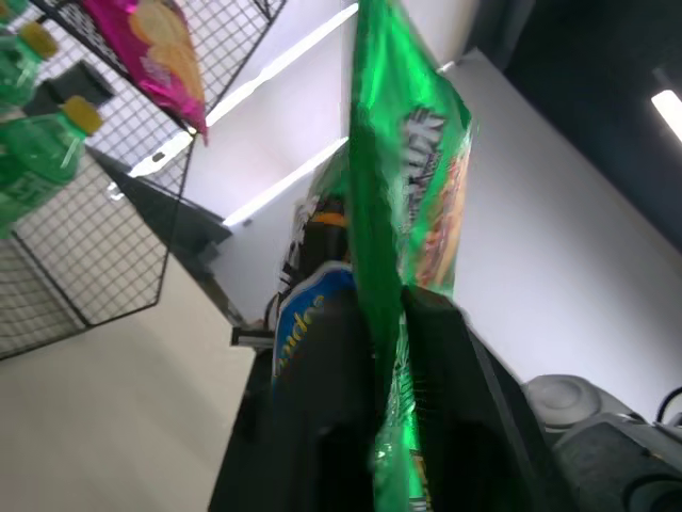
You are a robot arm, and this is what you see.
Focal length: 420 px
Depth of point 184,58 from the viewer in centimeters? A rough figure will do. I'd say 34 centimeters.
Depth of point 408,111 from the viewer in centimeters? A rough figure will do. I'd say 9 centimeters.
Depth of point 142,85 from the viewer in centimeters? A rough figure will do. I'd say 27 centimeters.
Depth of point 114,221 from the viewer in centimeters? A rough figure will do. I'd say 64 centimeters.
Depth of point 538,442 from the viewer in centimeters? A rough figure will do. I'd say 6 centimeters.
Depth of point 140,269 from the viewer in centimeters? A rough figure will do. I'd say 60 centimeters.
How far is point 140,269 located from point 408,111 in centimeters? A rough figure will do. About 59 centimeters, straight-line.
